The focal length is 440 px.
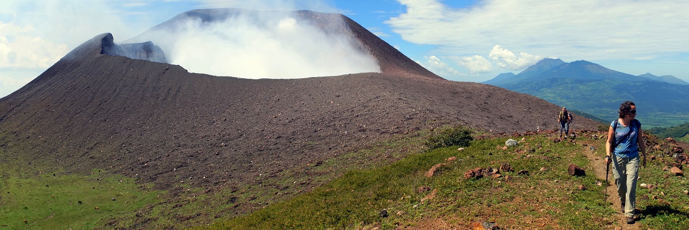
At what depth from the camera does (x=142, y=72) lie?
39.6m

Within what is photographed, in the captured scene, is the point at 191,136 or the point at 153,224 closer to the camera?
the point at 153,224

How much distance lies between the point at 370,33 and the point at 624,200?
5304 centimetres

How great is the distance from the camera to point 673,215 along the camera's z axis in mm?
6949

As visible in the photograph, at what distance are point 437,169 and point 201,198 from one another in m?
10.2

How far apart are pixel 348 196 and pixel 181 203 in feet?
29.1

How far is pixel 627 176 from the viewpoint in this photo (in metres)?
6.98

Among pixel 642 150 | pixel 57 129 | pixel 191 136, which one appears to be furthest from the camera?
pixel 57 129

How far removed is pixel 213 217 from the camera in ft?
49.0

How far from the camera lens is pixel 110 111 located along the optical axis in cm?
3341

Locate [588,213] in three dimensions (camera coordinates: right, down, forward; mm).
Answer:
(4151, 1673, 7512)

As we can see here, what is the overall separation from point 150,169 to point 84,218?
4768 mm

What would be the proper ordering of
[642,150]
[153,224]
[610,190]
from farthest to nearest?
[153,224], [610,190], [642,150]

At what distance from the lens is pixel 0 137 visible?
1266 inches

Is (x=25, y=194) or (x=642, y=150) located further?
(x=25, y=194)

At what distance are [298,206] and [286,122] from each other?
45.3 ft

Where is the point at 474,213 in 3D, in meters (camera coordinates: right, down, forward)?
(2.39, 1.81, 8.11)

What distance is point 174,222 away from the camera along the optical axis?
1541 cm

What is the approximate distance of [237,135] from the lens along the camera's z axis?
24734 mm

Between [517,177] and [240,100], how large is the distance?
2381 centimetres

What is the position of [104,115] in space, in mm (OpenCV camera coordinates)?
(-17851, 21, 32844)

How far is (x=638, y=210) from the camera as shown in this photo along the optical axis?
7.15 meters

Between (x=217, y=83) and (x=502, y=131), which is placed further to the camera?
(x=217, y=83)
